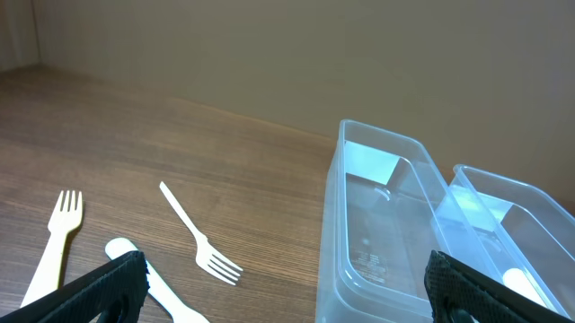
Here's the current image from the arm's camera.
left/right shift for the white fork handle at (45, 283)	left 19 cm
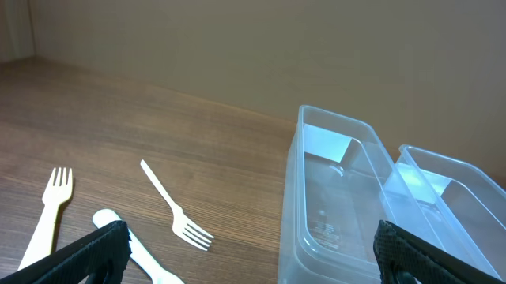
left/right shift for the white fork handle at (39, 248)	left 19 cm
